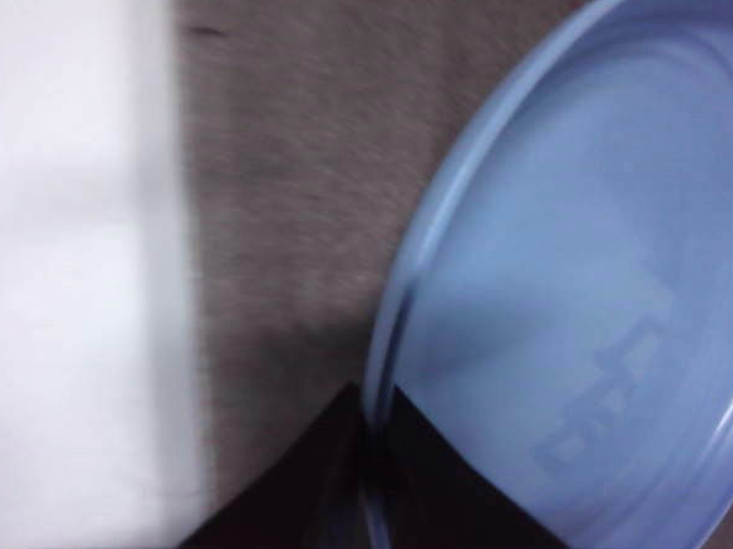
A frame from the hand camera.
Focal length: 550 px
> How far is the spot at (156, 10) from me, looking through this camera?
15.5 centimeters
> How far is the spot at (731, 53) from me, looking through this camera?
14.5 centimeters
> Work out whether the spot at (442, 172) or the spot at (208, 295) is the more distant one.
The spot at (208, 295)
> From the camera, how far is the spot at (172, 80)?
15.6 centimeters
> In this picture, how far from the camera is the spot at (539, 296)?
15.3 centimeters
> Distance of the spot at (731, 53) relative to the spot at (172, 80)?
15.1 centimeters
